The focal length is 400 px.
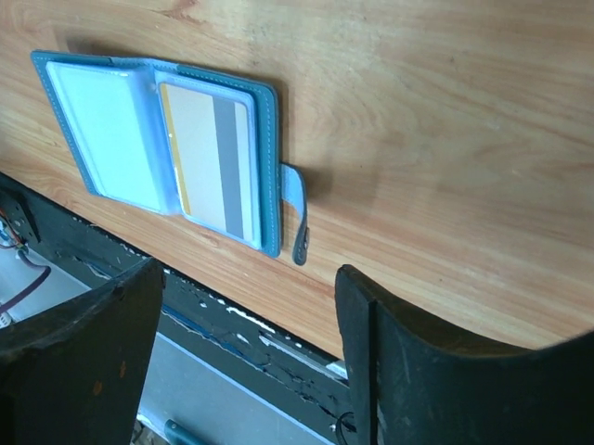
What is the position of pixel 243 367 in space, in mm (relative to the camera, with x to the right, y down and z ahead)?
(-50, 133, 361)

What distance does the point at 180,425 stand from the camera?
60.5cm

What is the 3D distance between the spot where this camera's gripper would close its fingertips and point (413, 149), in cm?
8.0

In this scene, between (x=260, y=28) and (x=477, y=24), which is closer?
(x=477, y=24)

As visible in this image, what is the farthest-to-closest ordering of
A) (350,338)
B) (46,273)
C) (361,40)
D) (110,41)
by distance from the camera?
(46,273) > (110,41) > (361,40) > (350,338)

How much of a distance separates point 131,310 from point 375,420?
6.9 centimetres

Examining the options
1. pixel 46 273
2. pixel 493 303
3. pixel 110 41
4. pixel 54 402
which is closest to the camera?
pixel 54 402

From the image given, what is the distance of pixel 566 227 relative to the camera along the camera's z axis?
0.15 metres

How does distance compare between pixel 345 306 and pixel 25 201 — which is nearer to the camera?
pixel 345 306

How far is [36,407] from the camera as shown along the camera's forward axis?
0.206 feet

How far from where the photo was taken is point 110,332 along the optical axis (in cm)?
9.4

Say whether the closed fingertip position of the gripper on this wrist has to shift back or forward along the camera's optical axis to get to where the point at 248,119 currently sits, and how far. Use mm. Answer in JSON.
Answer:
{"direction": "forward", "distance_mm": 31}

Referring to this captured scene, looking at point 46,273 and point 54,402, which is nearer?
point 54,402

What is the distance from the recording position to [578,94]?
0.13 m

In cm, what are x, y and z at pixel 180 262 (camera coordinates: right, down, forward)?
(-9.3, 3.2, 31.2)

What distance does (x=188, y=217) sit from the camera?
250 millimetres

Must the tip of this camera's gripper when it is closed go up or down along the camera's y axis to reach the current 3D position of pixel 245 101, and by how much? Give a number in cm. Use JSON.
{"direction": "up", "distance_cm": 7.1}

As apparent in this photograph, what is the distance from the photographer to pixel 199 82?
7.21 inches

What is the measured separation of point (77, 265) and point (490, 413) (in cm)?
46.4

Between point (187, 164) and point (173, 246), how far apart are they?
0.338 feet

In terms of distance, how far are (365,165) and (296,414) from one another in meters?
0.27

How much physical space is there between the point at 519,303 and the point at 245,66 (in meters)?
0.16

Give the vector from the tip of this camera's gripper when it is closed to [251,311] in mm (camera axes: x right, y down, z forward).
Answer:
(-16, 50, 151)

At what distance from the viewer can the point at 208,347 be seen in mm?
375

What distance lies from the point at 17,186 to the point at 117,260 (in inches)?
5.85

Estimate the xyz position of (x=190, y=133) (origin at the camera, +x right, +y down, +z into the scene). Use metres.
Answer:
(-0.056, -0.046, 0.204)

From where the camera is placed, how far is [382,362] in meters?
0.08
